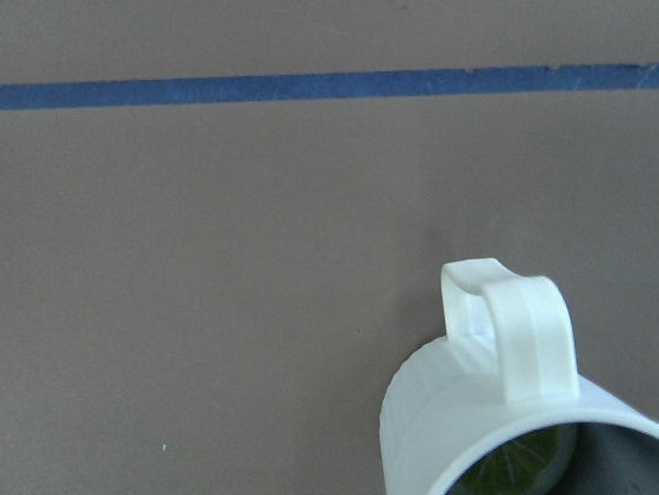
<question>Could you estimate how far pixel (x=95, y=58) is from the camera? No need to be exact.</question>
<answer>8 in.</answer>
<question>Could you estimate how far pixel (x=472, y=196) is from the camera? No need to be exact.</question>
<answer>8 in.</answer>
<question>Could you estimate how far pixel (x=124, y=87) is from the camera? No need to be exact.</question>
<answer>8 in.</answer>
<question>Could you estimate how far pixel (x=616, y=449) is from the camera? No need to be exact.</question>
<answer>7 in.</answer>
